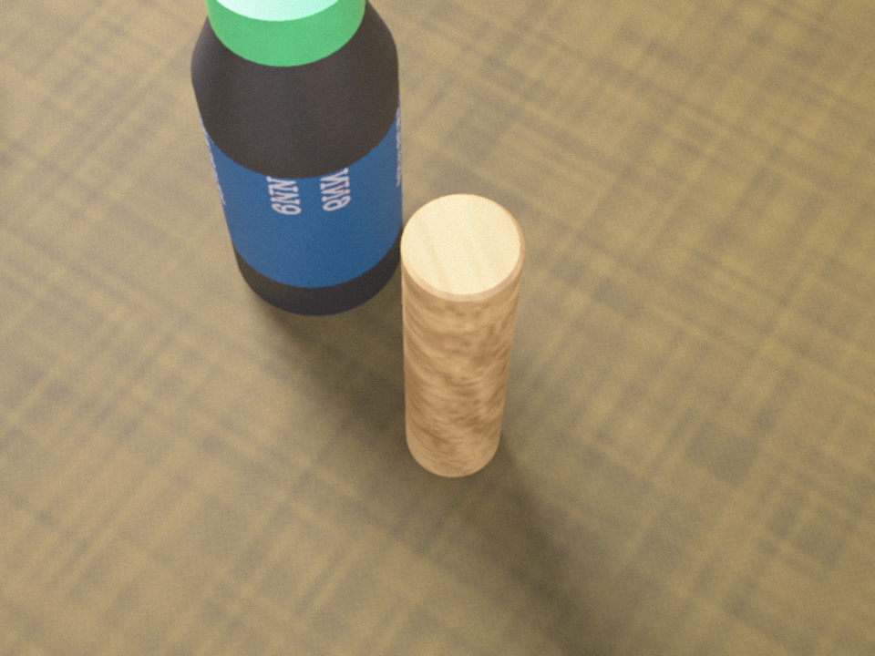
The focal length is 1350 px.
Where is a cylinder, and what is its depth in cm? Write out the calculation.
Location: (458, 329)
Edges: (404, 335), (512, 335)
Apparent size = 512 - 404 = 108 px
Physical size ≈ 2.1 cm
Depth = focal length * physical size / apparent size = 1350 * 2.1 / 108 = 26.2 cm
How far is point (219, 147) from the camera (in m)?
0.276
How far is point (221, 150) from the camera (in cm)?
27.6
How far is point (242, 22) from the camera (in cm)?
24.2
